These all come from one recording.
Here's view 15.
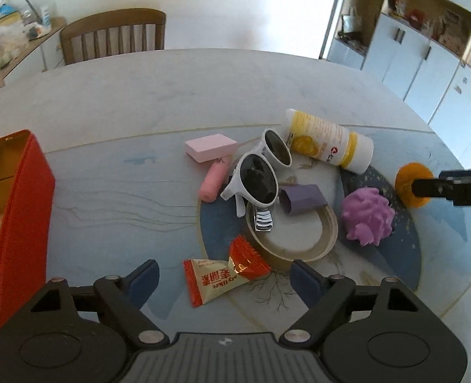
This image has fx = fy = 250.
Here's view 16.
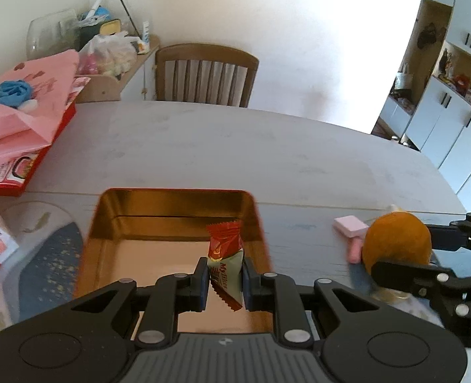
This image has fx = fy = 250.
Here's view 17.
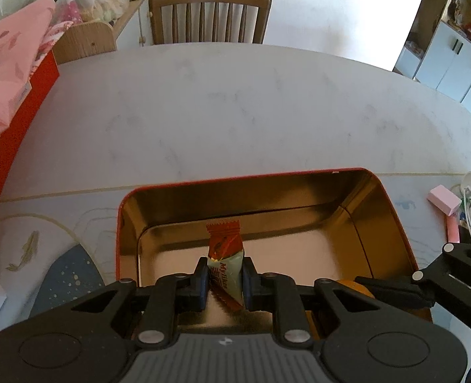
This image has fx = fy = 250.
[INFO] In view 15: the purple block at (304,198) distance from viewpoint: 19 centimetres
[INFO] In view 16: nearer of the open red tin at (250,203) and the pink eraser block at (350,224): the open red tin
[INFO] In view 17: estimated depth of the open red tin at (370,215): 18 centimetres
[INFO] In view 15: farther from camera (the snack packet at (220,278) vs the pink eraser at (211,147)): the pink eraser
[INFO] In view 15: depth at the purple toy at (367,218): 18 centimetres
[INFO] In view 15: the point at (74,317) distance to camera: 6 centimetres
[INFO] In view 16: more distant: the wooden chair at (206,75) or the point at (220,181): the wooden chair at (206,75)
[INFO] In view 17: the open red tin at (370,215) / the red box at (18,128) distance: 40 centimetres
